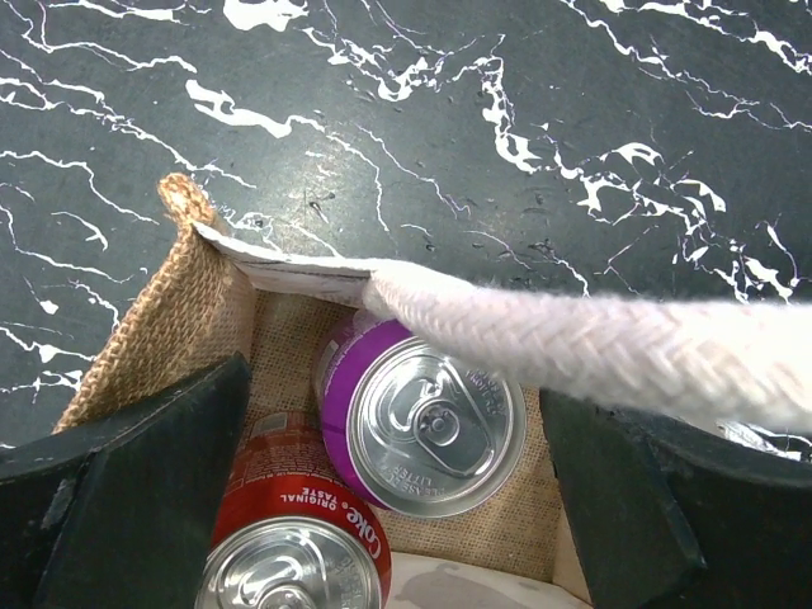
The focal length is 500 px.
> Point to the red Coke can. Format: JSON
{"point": [298, 552]}
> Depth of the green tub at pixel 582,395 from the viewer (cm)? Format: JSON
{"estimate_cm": null}
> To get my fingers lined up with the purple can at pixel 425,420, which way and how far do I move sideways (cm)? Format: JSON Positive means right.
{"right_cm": 1.0}
